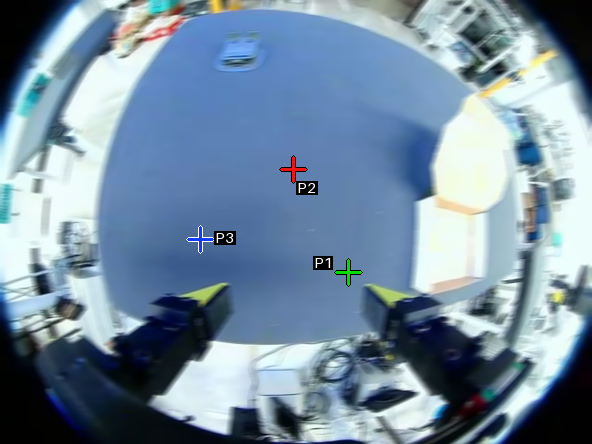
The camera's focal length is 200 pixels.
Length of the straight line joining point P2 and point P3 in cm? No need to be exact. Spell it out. fifteen centimetres
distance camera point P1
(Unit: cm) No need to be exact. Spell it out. twenty-five centimetres
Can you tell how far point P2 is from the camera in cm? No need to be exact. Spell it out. twenty-five centimetres
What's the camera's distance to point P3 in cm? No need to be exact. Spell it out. twenty-two centimetres
